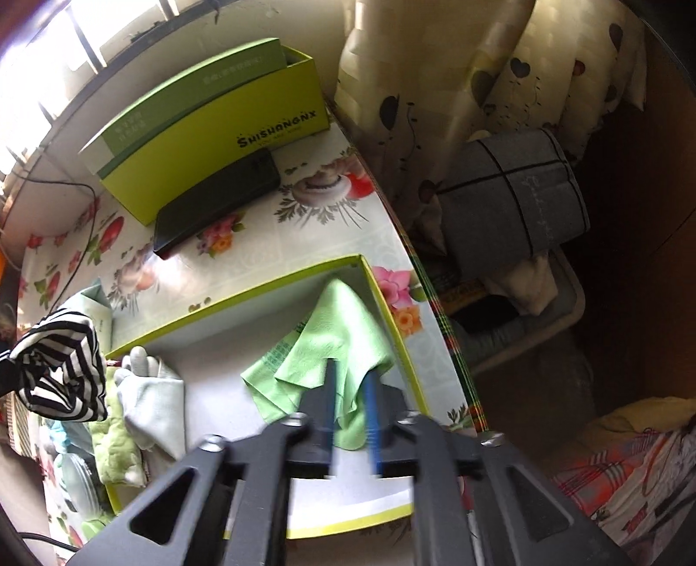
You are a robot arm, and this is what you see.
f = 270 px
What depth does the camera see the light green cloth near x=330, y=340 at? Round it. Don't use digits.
Sixteen centimetres

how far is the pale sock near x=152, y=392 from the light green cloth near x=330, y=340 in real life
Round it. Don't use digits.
Thirteen centimetres

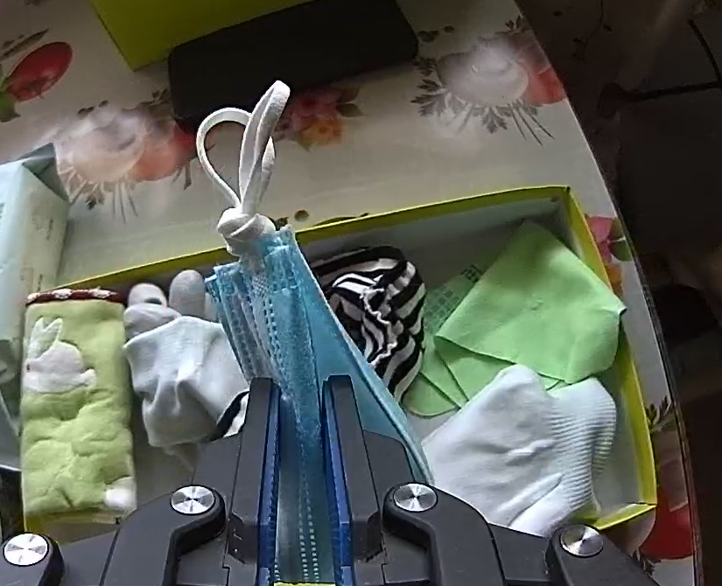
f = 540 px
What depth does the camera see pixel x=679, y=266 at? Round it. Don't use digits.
Fifty-two centimetres

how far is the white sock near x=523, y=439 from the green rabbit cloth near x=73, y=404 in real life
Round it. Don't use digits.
Twenty centimetres

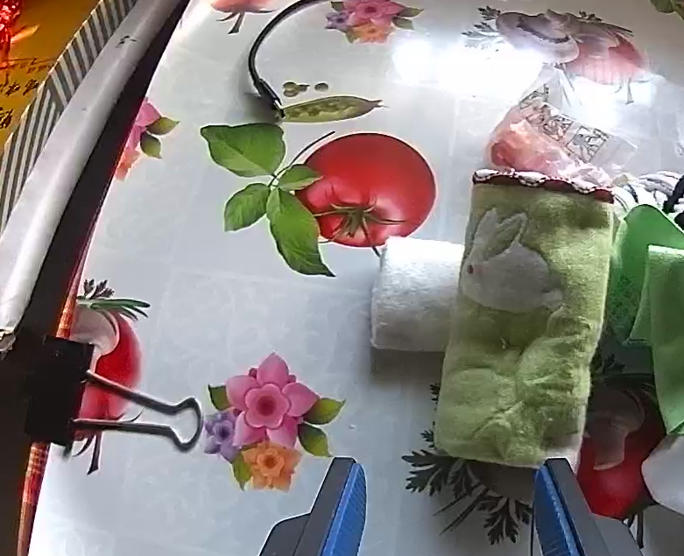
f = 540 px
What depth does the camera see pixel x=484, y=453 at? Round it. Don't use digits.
Eighteen centimetres

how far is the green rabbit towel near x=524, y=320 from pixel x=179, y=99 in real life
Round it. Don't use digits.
Twenty-two centimetres

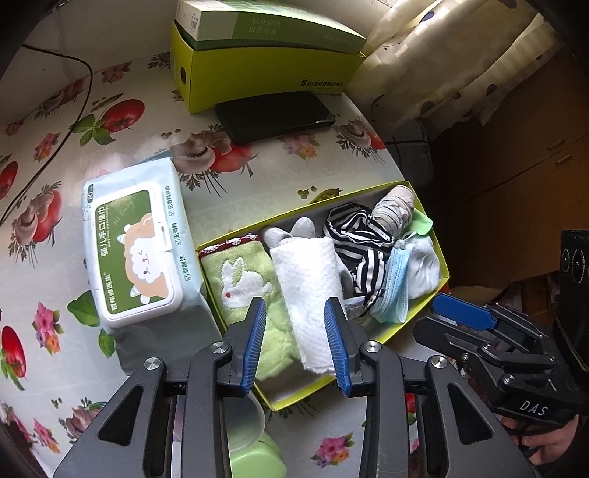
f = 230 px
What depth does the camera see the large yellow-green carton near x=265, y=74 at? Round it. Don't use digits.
Twenty-three centimetres

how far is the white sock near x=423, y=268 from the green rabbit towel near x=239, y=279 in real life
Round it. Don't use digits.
Twenty-two centimetres

